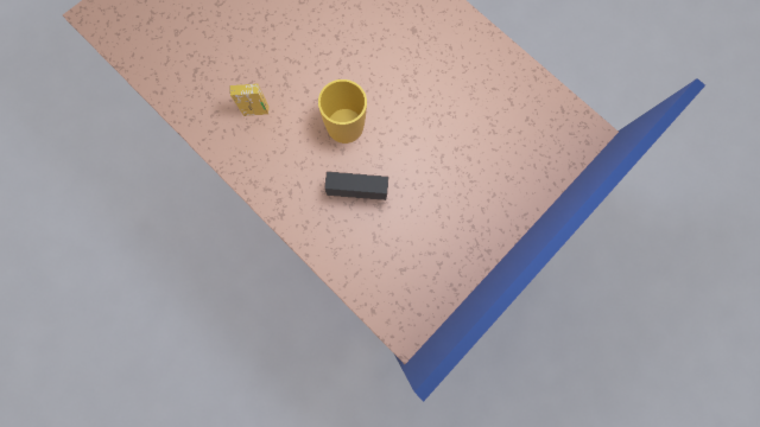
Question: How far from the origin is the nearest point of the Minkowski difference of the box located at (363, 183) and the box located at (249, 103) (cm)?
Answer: 21 centimeters

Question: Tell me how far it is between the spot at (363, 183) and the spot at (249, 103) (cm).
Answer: 30 centimeters

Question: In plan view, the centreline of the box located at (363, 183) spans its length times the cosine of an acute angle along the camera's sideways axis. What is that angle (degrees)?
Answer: 4°

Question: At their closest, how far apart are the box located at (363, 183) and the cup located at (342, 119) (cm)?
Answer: 8 centimeters

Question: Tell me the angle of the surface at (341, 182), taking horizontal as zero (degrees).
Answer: 0°

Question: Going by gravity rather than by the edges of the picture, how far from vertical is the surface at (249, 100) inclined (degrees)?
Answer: 1°

